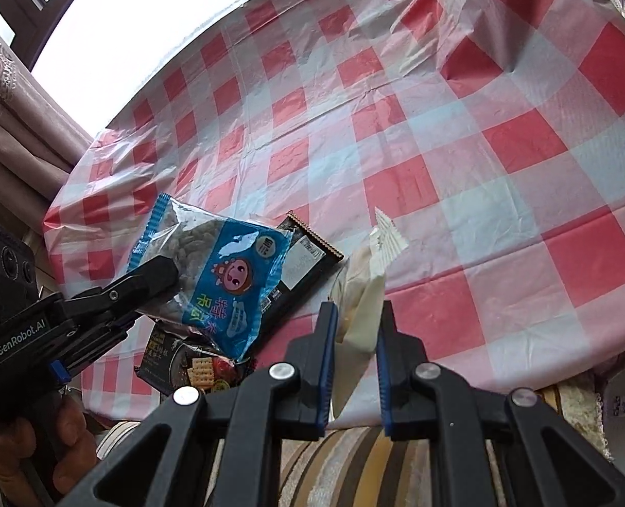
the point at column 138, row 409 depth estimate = 30.3 centimeters
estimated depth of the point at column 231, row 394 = 7.7 centimeters
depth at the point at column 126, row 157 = 56.0 centimeters
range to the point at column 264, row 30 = 43.9 centimeters
